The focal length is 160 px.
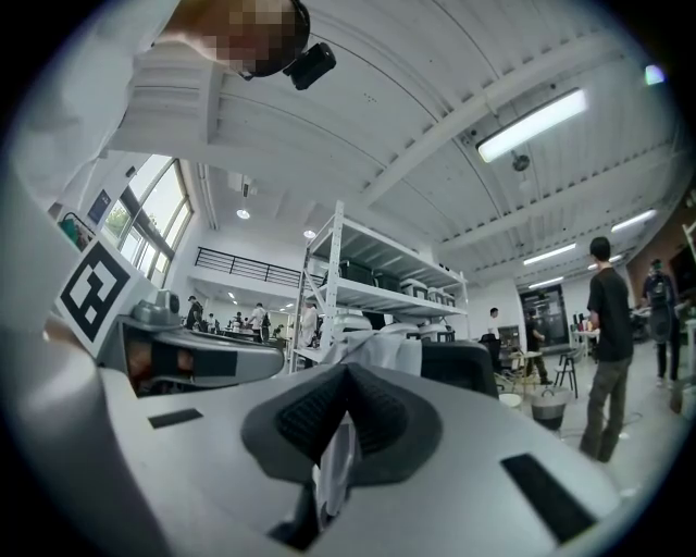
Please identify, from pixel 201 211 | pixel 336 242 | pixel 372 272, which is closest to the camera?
pixel 336 242

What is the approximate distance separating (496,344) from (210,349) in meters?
4.119

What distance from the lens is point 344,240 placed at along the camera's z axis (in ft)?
4.169

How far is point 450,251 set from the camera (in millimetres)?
3152

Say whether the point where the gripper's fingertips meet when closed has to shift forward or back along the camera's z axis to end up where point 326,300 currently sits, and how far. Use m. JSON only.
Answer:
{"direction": "forward", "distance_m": 0.735}

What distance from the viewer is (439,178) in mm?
1697

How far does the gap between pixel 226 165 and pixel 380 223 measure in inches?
79.52

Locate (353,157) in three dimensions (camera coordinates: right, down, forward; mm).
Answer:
(49, -1308, 1551)

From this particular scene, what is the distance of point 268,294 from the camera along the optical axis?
5974mm

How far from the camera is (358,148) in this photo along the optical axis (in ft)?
4.771

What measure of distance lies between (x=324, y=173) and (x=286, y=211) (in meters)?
3.468

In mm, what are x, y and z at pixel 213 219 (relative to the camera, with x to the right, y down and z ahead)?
(-5410, -2328, 5251)

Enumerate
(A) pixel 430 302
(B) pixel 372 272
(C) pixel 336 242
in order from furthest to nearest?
(A) pixel 430 302 → (B) pixel 372 272 → (C) pixel 336 242

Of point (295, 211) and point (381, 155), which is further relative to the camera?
point (295, 211)

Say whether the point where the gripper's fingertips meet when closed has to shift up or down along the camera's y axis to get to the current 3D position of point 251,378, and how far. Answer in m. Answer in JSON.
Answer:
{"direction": "down", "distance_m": 0.023}

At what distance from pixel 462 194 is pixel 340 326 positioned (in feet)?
7.605

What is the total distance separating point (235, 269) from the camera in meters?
5.620

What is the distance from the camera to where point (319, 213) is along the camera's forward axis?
427.9 cm

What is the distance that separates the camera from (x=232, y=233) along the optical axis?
18.314 feet

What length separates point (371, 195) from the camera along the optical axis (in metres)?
1.896

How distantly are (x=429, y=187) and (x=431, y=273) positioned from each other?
3.693 feet

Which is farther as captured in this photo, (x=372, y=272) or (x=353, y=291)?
(x=372, y=272)

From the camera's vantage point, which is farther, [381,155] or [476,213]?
[476,213]

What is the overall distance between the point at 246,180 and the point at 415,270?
4.953m

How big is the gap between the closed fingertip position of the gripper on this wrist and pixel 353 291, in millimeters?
886

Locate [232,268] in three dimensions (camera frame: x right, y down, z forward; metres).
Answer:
(-4.477, -0.359, 5.497)

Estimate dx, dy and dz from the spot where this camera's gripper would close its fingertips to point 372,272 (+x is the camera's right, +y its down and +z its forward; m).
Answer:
(0.181, -0.091, 1.123)
